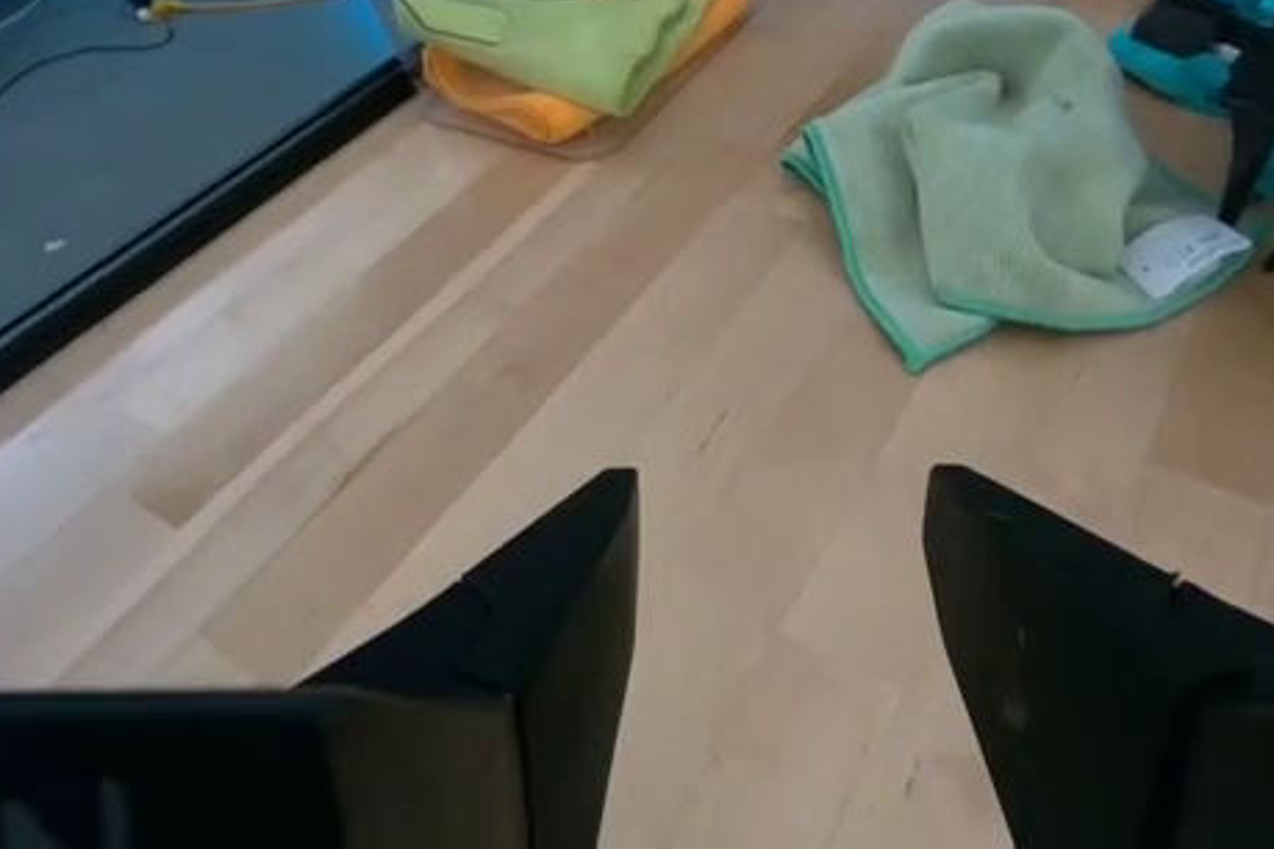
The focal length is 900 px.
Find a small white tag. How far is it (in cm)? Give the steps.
Position in the image: (1189, 242)
Endpoints: (1131, 277), (1222, 225)
Apparent size = √((1222 − 1131)² + (277 − 225)²) = 105 px
True size ≈ 5.1 cm
Depth = focal length × true size / apparent size = 900 × 5.1 / 105 = 43.7 cm
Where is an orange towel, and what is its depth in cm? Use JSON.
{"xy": [542, 115], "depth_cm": 52.0}
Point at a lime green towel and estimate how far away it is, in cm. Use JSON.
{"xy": [584, 45], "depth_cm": 51.1}
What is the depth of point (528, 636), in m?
0.065
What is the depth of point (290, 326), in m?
0.449
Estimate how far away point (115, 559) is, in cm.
36.3
